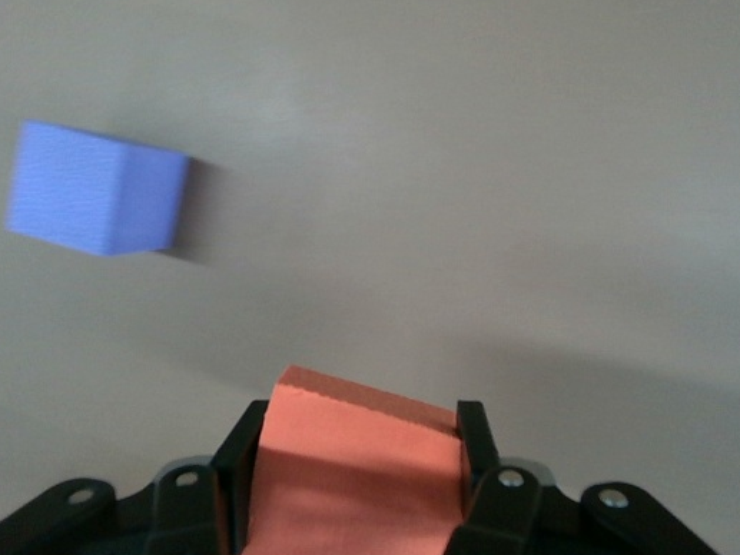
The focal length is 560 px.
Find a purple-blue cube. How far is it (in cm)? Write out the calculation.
Pixel: (95, 193)
Opposite edges: (82, 251), (107, 136)
Apparent span = sqrt((107 - 82)^2 + (251 - 136)^2) = 118 px
Real span ≈ 6.1 cm
Distance from the camera = focal length * real span / apparent span = 560 * 6.1 / 118 = 28.9 cm
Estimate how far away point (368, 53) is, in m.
0.314
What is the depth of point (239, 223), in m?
0.334
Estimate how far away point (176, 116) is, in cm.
33.5
